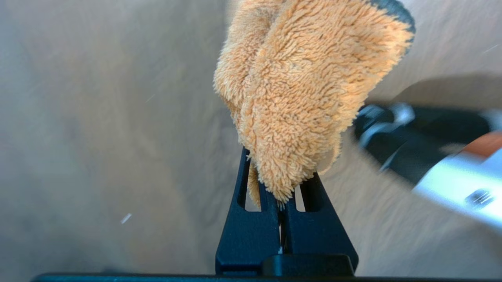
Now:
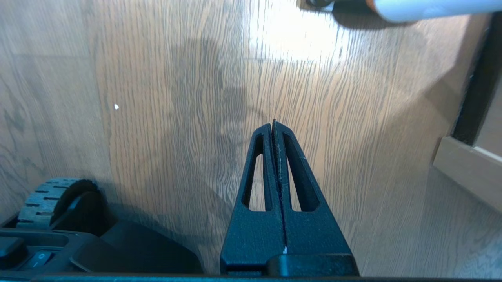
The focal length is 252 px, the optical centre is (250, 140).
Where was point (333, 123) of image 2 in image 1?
[379, 234]
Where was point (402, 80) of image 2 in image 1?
hidden
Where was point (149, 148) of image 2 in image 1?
[169, 248]
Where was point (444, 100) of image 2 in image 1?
out of view
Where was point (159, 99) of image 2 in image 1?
[172, 211]
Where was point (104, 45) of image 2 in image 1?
[102, 164]
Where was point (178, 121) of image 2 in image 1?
[196, 229]
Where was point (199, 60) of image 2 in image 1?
[212, 177]
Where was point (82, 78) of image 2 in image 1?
[87, 193]
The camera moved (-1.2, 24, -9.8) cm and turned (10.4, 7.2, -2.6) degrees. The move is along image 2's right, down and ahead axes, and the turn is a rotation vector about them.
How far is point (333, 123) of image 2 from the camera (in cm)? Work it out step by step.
Same point in image 1: (379, 234)
Lens distortion: small
Without the rotation = (379, 234) rotated by (-10.4, -7.2, 2.6) degrees = (345, 289)
Disparity in y = 289 - 123 = 166 px
Pixels from centre = 289 - 140 = 149 px
Depth = (focal length * move down - pixels from centre * move ahead) / disparity = (252 * 24 - 149 * (-9.8)) / 166 = (6048 - (-1460.2)) / 166 = 7508.2 / 166 = 45.2 cm
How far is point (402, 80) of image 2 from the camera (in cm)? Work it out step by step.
Same point in image 1: hidden, so can't triangulate
Depth: about 42.5 cm
